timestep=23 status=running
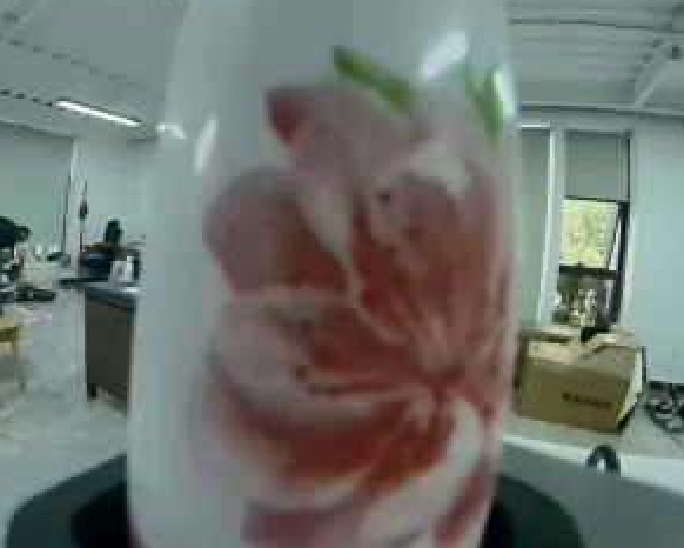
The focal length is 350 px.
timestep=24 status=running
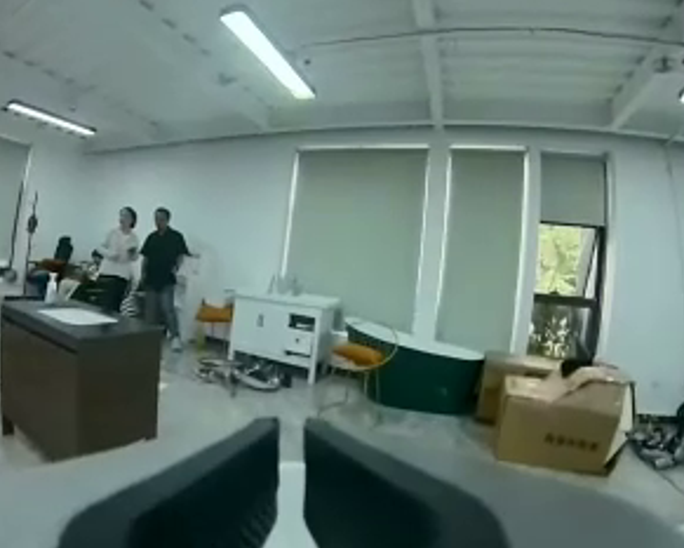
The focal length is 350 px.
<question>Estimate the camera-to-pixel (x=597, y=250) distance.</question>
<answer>3.12 meters</answer>
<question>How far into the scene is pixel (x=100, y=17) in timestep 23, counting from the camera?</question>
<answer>2.04 meters</answer>
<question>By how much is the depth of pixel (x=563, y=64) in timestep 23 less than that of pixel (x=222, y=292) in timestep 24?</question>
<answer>1.25 meters</answer>
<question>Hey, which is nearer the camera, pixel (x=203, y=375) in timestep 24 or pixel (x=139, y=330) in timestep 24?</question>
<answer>pixel (x=139, y=330) in timestep 24</answer>
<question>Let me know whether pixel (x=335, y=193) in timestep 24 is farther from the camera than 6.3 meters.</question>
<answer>no</answer>
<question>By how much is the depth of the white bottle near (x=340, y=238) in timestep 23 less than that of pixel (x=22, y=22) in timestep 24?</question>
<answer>1.71 meters</answer>
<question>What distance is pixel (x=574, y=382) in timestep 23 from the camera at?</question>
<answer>2.23 meters</answer>
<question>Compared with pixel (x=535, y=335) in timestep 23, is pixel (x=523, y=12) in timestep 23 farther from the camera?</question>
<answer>no</answer>
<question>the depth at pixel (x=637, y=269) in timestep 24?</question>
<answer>2.88 meters</answer>
